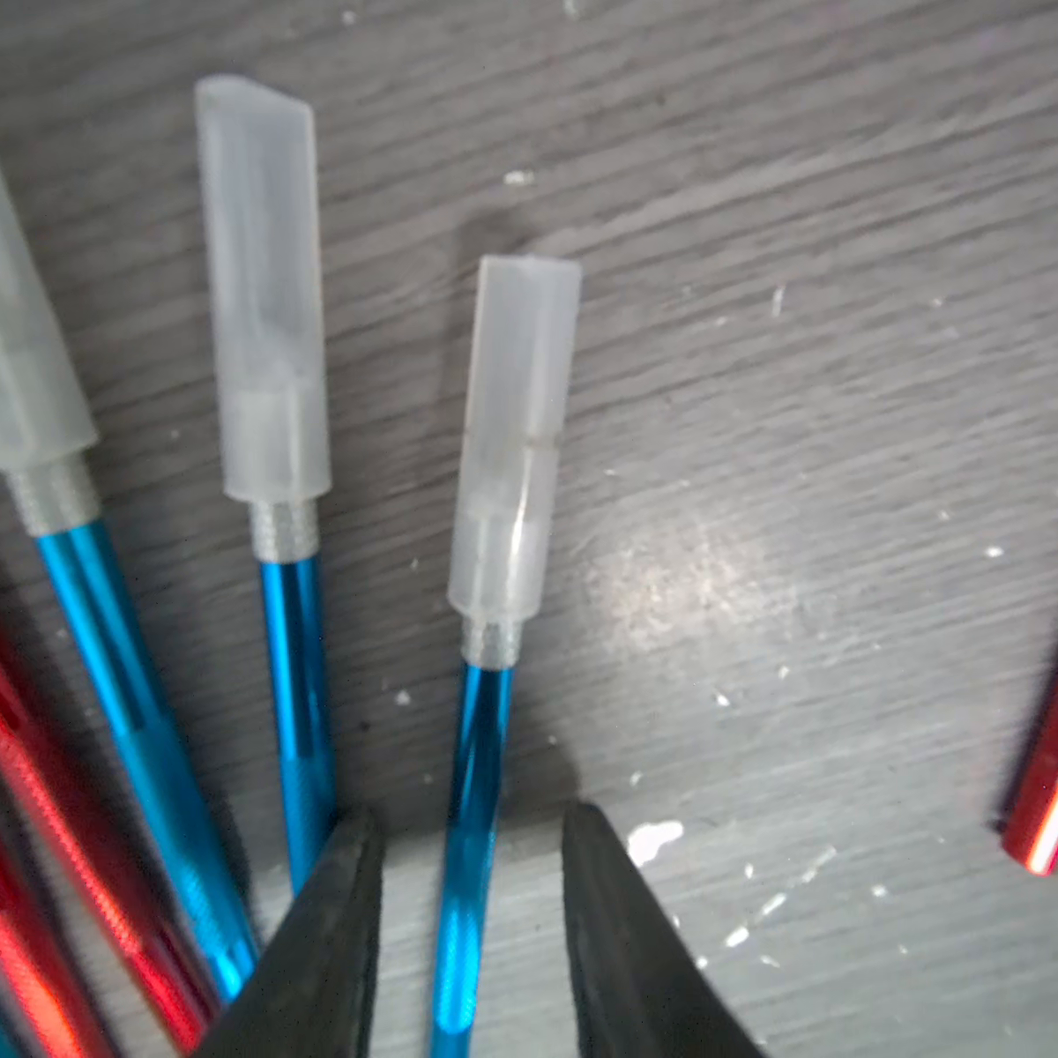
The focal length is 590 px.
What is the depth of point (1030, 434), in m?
0.082
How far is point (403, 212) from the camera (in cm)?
7.0
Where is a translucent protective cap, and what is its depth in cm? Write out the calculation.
Pixel: (255, 122)
Edge pixels: (211, 291), (320, 285)
Apparent size = sqrt((320 - 211)^2 + (291 - 285)^2) = 109 px
Physical size: about 1.2 cm
Depth = focal length * physical size / apparent size = 590 * 1.2 / 109 = 6.5 cm
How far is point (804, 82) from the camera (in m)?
0.068
